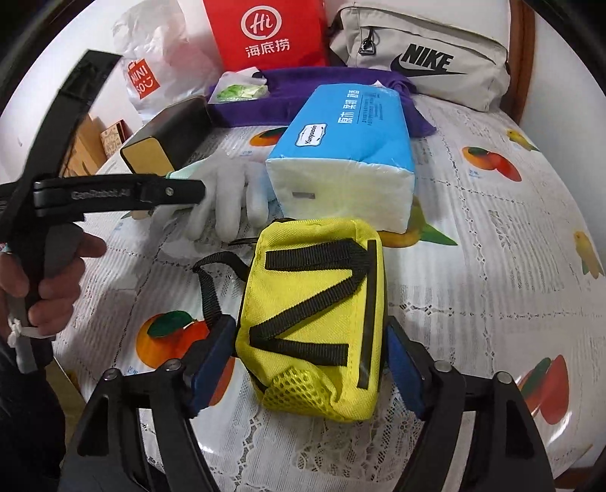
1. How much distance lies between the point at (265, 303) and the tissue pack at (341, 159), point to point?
8.6cm
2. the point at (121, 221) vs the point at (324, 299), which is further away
The point at (121, 221)
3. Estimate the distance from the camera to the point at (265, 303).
11.5cm
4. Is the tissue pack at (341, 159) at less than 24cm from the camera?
Yes
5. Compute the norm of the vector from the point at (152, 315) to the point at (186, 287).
3.6cm
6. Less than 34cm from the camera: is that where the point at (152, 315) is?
Yes
